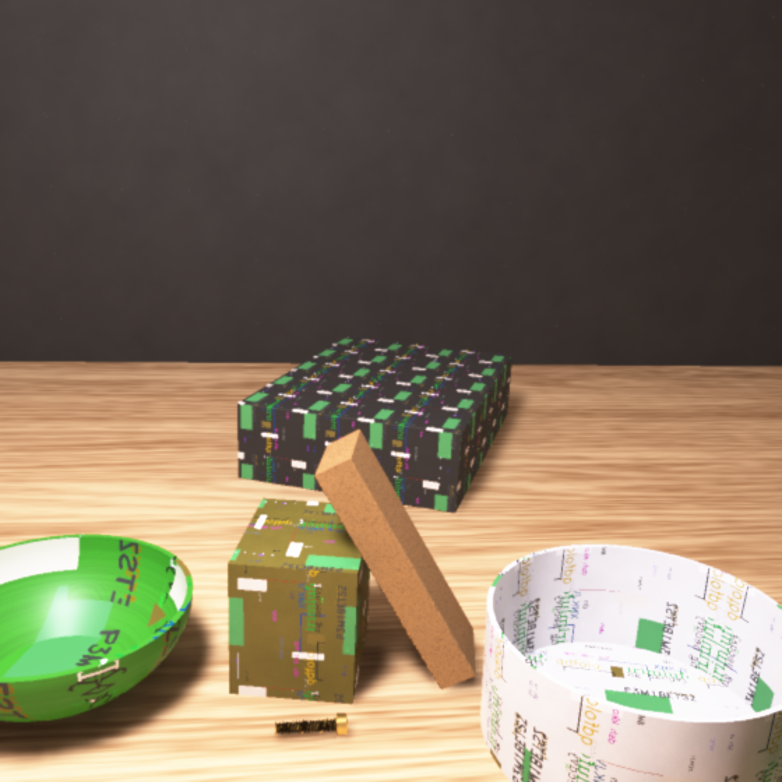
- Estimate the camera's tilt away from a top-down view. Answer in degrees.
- approximately 73 degrees
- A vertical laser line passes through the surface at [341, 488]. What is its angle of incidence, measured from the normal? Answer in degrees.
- approximately 90 degrees
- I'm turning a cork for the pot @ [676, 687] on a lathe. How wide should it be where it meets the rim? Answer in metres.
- approximately 0.133m
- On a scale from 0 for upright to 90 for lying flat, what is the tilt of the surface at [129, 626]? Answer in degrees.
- approximately 51 degrees
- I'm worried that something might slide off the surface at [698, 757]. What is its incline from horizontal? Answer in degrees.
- approximately 89 degrees
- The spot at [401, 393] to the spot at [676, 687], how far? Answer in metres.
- approximately 0.325m
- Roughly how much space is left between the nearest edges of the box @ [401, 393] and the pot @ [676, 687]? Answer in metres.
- approximately 0.168m
